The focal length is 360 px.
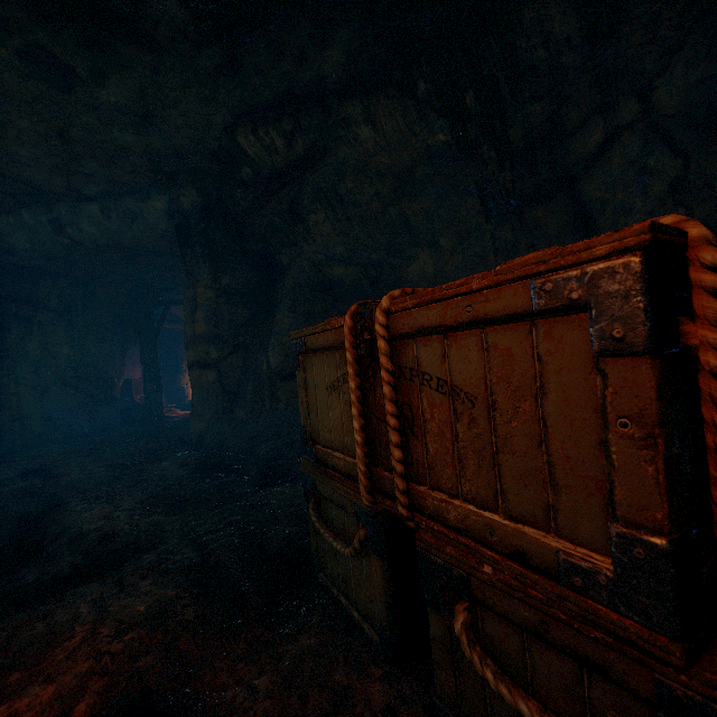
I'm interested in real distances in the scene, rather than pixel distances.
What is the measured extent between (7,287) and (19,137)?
522 centimetres

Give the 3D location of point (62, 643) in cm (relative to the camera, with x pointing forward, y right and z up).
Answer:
(192, -159, -153)

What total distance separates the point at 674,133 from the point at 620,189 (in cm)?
67

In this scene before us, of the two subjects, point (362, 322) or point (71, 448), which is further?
point (71, 448)

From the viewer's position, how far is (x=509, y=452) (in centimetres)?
105

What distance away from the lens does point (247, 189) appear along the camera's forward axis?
6012mm

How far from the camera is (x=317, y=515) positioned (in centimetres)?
228

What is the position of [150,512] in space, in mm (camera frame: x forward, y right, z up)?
(3902, -2262, -1677)

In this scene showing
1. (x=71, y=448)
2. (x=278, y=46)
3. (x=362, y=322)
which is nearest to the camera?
(x=362, y=322)

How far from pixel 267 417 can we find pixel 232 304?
2.39 meters

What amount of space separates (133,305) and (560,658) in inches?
548

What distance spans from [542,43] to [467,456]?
188 inches

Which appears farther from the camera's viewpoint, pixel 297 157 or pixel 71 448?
pixel 71 448

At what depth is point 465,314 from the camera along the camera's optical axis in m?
1.12

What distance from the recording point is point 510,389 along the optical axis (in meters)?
1.03

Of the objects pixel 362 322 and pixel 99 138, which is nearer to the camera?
pixel 362 322

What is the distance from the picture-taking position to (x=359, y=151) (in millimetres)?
5305

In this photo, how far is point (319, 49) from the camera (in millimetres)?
4172

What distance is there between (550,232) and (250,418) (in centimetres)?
570

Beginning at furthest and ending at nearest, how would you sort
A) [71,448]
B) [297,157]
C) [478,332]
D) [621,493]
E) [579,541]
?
[71,448]
[297,157]
[478,332]
[579,541]
[621,493]

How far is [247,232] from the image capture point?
692 cm

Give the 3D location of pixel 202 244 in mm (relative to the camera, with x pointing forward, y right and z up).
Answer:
(6875, -2997, 2181)

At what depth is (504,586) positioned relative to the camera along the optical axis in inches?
41.9
